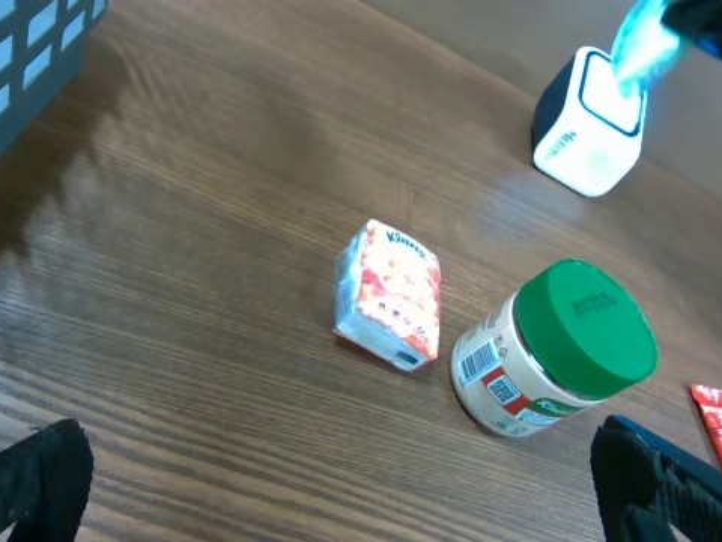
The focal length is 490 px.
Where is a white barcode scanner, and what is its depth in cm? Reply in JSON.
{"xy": [588, 119], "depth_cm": 44.2}
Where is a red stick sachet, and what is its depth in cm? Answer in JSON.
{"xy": [712, 398], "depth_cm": 36.7}
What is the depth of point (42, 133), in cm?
26.2
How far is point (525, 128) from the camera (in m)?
0.522
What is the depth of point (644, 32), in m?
0.395
